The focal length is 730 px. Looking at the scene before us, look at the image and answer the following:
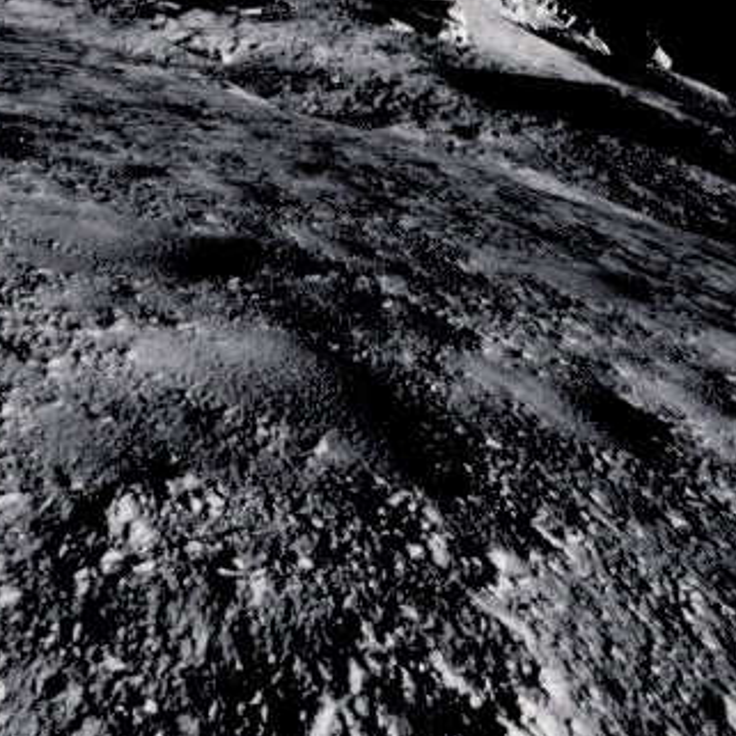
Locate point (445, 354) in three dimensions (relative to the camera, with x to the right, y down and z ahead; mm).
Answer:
(309, -81, 3273)

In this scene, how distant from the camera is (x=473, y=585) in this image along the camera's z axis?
5.44ft

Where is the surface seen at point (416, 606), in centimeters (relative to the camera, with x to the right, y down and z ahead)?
(7, 43, 151)

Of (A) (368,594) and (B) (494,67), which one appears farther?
(B) (494,67)

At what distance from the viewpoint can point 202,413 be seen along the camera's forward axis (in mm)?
1927

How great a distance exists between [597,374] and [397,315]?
0.92m

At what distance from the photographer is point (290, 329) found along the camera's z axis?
2934 millimetres

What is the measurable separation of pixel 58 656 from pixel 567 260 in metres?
6.83

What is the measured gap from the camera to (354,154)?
1216 centimetres

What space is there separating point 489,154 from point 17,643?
25.5 metres

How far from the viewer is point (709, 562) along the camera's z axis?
2.22 m

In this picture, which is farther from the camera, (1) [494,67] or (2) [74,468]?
(1) [494,67]

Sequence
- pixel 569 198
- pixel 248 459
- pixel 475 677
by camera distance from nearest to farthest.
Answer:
pixel 475 677
pixel 248 459
pixel 569 198

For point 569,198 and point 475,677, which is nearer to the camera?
point 475,677

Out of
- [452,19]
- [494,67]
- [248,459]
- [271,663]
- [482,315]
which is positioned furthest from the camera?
[452,19]

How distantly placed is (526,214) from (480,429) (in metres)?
8.68

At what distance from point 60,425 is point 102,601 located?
556 millimetres

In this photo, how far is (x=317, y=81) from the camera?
2893 centimetres

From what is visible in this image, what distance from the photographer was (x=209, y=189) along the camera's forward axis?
5.68 m

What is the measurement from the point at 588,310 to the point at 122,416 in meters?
3.98

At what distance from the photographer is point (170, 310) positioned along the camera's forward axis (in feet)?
8.63

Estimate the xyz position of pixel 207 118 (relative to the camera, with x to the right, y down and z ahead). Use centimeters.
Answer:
(-267, -421, 1164)

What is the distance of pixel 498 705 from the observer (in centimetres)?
135
